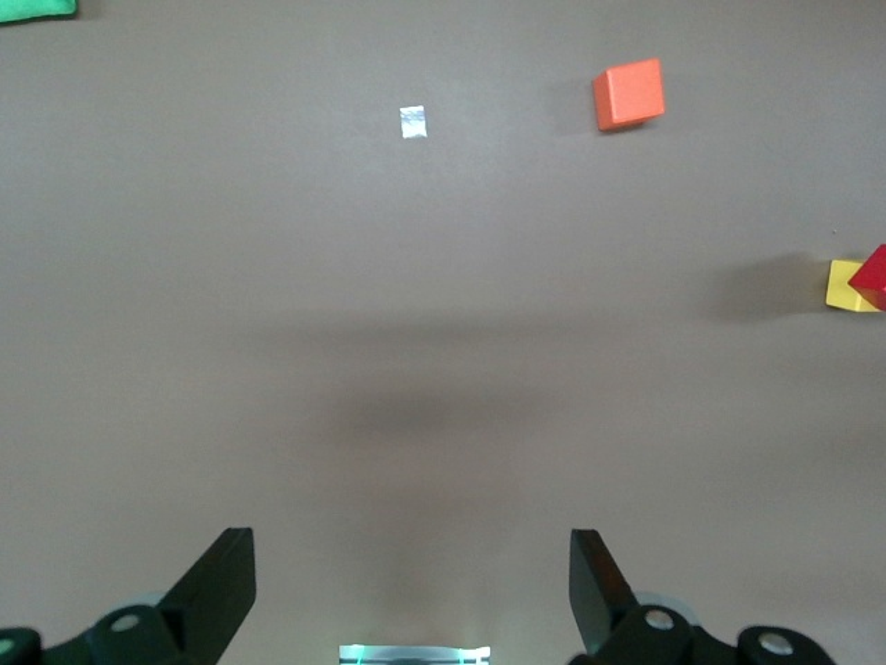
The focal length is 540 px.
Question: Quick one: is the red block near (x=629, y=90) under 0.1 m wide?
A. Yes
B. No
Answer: A. Yes

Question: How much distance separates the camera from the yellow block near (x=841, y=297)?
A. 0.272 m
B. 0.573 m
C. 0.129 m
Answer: B. 0.573 m

